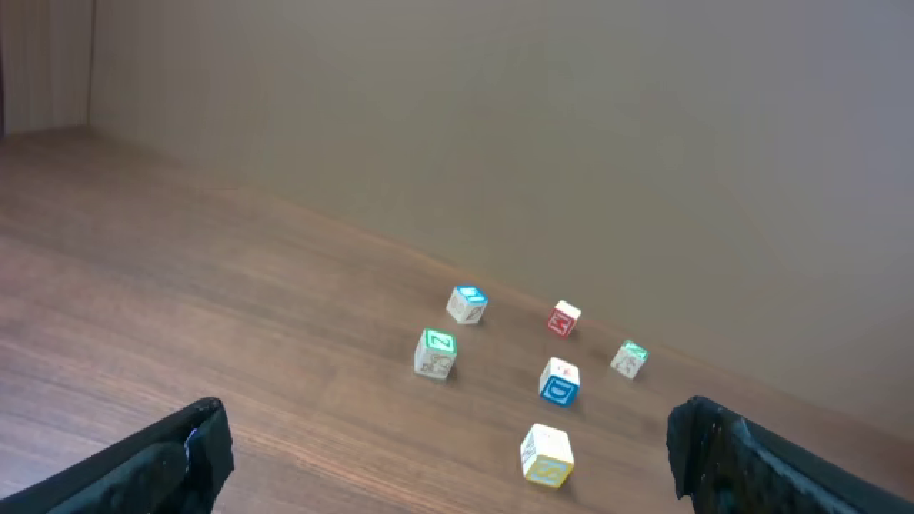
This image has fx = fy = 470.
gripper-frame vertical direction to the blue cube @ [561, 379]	Down
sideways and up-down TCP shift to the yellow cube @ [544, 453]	Right 2.5 in; down 8.2 in
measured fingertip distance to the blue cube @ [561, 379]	14.5 in
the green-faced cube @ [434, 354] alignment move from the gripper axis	Left 0.8 in; down 7.2 in
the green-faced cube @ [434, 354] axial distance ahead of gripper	10.2 in
